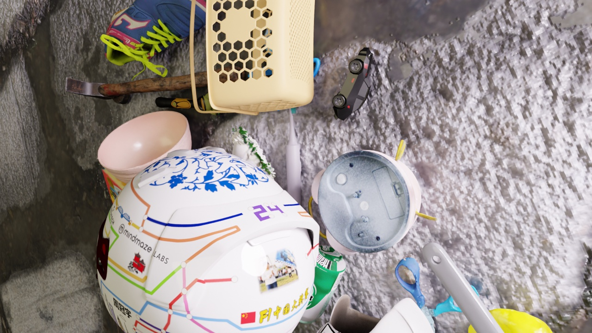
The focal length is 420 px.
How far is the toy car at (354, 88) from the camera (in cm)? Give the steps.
Opposite edges: (370, 49), (337, 118)
Real size across the line of sight ≈ 9.2 cm
Apparent size = √((370 - 337)² + (118 - 49)²) = 76 px
Distance from the camera = focal length · real size / apparent size = 420 · 9.2 / 76 = 50.8 cm
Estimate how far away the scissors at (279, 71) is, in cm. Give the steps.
Opposite edges: (275, 23), (275, 110)
Real size across the line of sight ≈ 12.2 cm
Apparent size = 110 - 23 = 87 px
Distance from the camera = focal length · real size / apparent size = 420 · 12.2 / 87 = 58.9 cm
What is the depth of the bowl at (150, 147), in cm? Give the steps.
Opposite edges: (101, 165), (187, 120)
Real size across the line of sight ≈ 16.0 cm
Apparent size = √((187 - 101)² + (165 - 120)²) = 97 px
Distance from the camera = focal length · real size / apparent size = 420 · 16.0 / 97 = 69.3 cm
